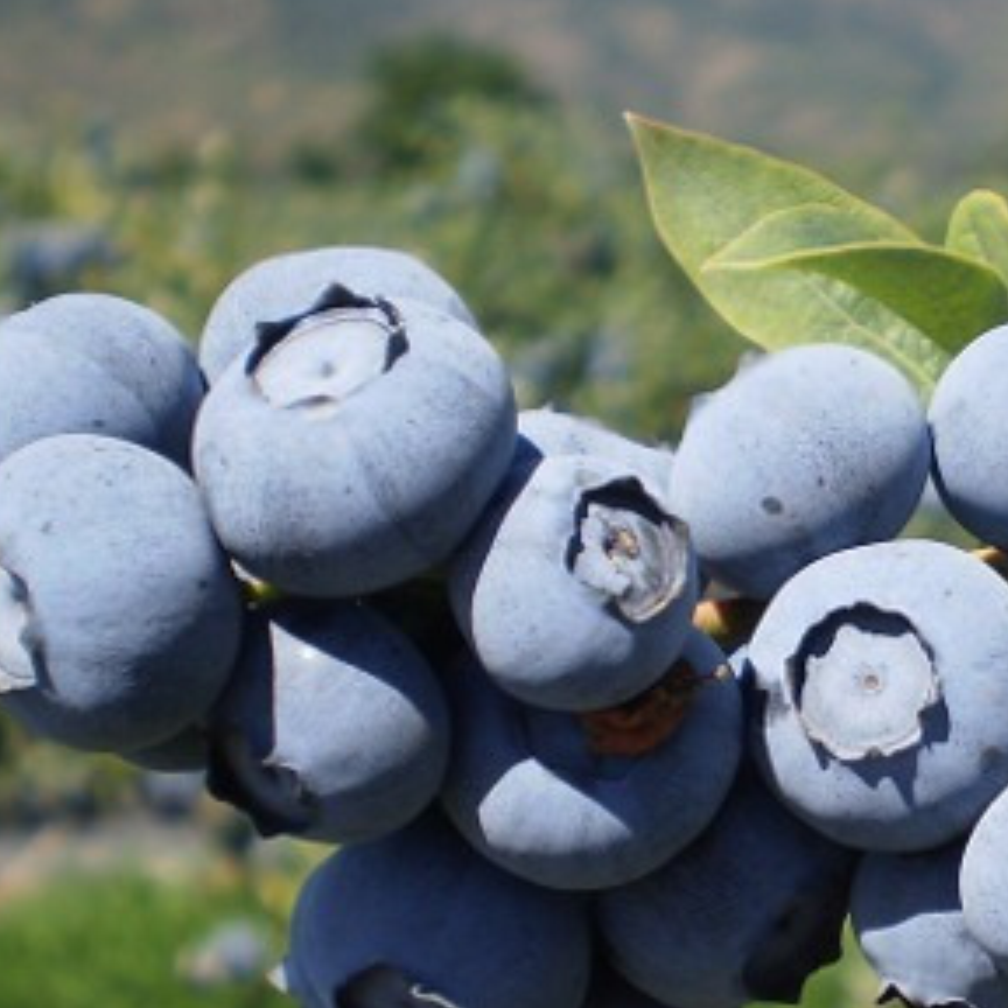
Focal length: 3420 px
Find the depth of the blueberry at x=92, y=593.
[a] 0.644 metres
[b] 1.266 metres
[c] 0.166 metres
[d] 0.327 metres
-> [c]
